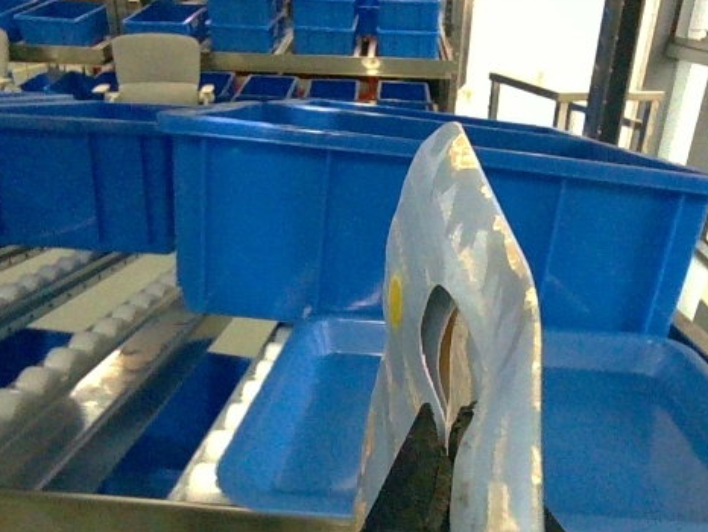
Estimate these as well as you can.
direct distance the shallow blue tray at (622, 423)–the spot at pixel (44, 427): 0.381 metres
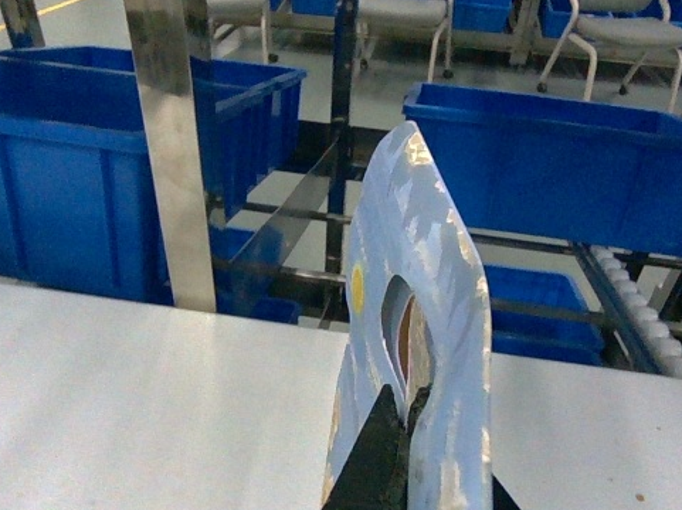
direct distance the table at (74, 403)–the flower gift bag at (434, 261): 0.376 metres
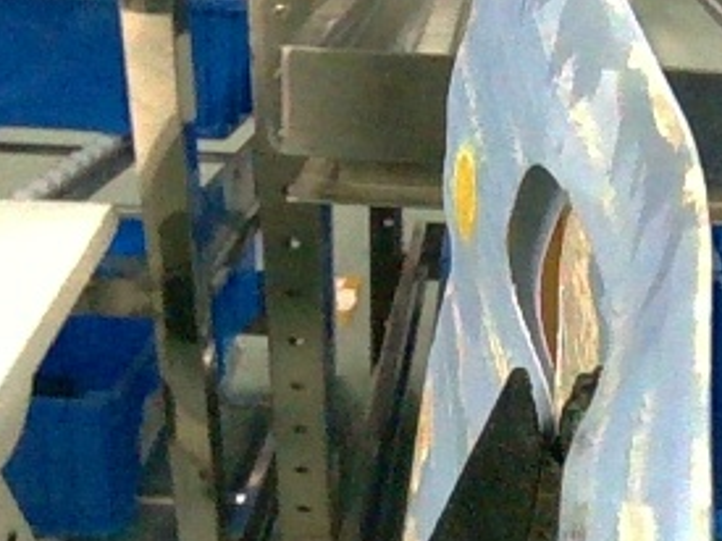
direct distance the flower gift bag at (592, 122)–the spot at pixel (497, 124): 0.030 metres
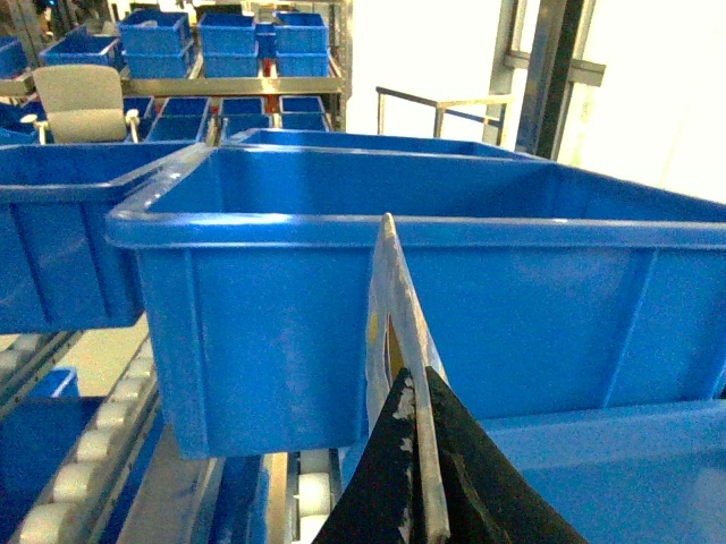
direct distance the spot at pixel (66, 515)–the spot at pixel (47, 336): 0.307 metres
